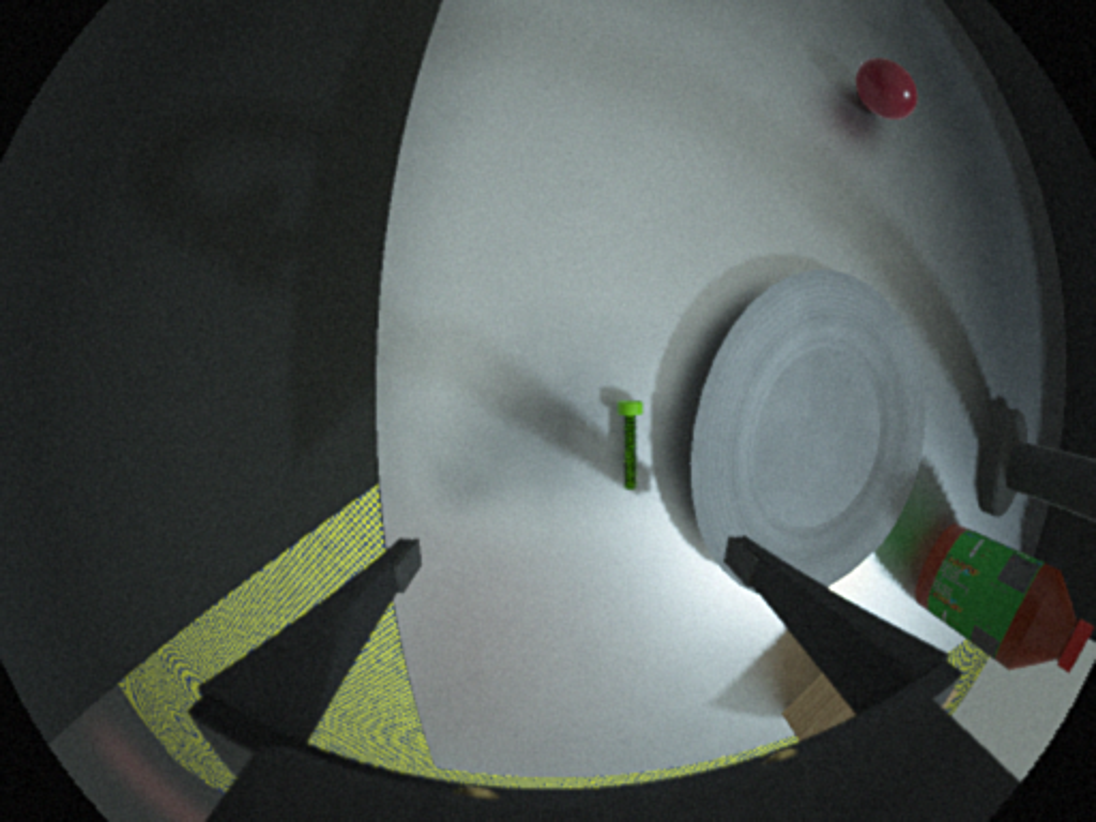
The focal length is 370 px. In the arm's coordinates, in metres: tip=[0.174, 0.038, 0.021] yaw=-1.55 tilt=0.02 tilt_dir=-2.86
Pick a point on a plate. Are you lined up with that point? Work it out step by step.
Plate: pixel (810, 427)
Where the gripper would land: (571, 522)
Offset right in the image: about 0.104 m
Offset up in the image: about 0.039 m
Image right, in the arm's axes = (cos(yaw), sin(yaw)) = (cos(-1.55), sin(-1.55)) = (0.021, -1.000)
Image up, in the arm's axes = (-sin(yaw), cos(yaw)) = (1.000, 0.021)
Move = offset right * image right + offset up * image up = 0.104 * (0.021, -1.000) + 0.039 * (1.000, 0.021) = (0.041, -0.103) m
New position = tip + move = (0.174, 0.038) + (0.041, -0.103) = (0.215, -0.065) m
Length of the move = sqrt(0.041^2 + (-0.103)^2) = 0.111 m
Lined up (within 0.02 m)? 0.111 >= 0.02, so no
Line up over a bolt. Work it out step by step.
Bolt: pixel (630, 439)
Where the gripper would land: (571, 522)
Offset right in the image: about 0.020 m
Offset up in the image: about 0.035 m
Image right, in the arm's axes = (cos(yaw), sin(yaw)) = (cos(-1.55), sin(-1.55)) = (0.021, -1.000)
Image up, in the arm's axes = (-sin(yaw), cos(yaw)) = (1.000, 0.021)
Move = offset right * image right + offset up * image up = 0.020 * (0.021, -1.000) + 0.035 * (1.000, 0.021) = (0.035, -0.019) m
New position = tip + move = (0.174, 0.038) + (0.035, -0.019) = (0.209, 0.019) m
Length of the move = sqrt(0.035^2 + (-0.019)^2) = 0.040 m
Lined up before the move (within 0.02 m)? 0.040 >= 0.02, so no
